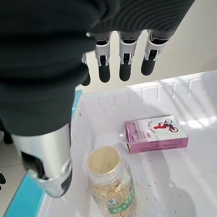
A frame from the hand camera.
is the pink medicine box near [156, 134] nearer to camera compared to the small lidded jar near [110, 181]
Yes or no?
No.

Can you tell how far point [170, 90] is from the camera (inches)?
I'd estimate 11.0 inches.

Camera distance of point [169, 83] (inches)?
10.7 inches or so.

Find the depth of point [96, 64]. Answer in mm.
I'd say 544 millimetres.

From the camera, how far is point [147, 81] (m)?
It's 0.568 metres away.

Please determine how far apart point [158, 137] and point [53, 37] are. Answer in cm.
Roughly 25.0 centimetres in a straight line.

